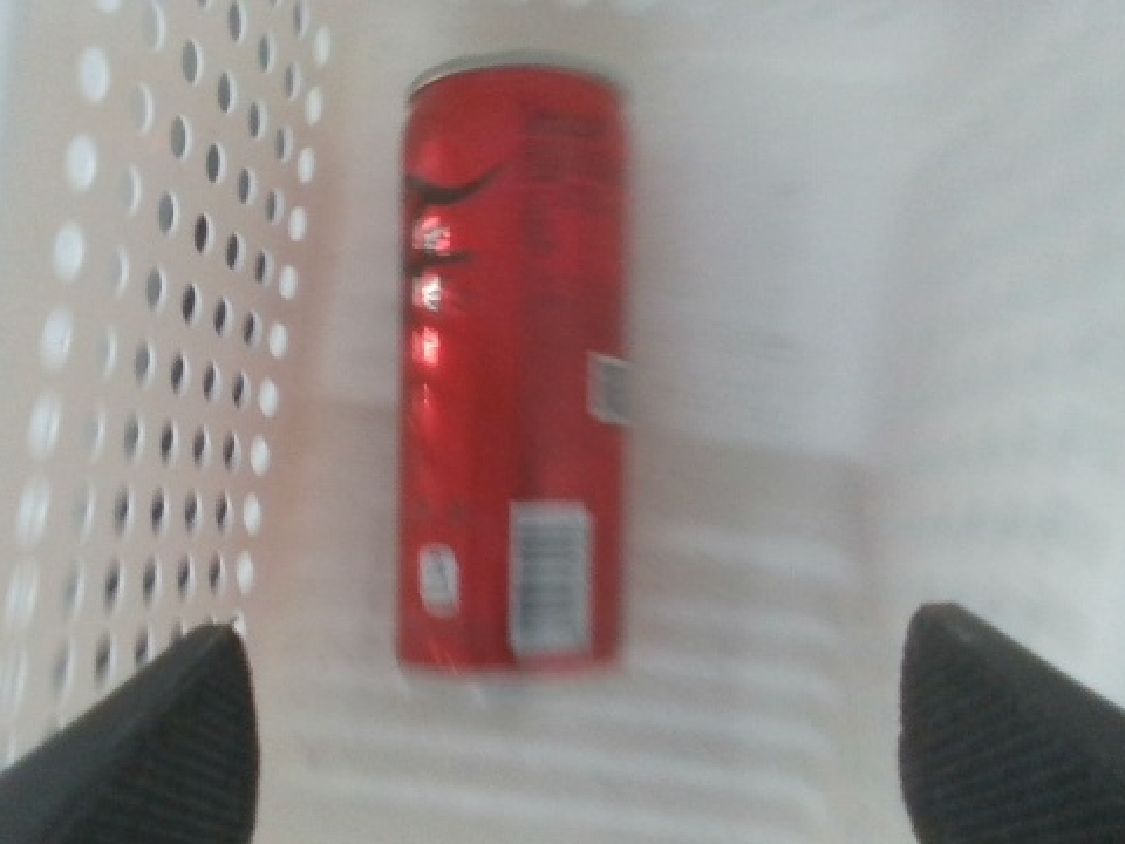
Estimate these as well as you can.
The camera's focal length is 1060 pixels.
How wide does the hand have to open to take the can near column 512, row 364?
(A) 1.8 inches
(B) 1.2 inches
A
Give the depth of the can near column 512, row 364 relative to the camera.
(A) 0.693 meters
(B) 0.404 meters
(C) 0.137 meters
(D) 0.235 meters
D
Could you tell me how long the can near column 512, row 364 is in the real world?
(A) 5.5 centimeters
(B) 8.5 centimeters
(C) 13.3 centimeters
C
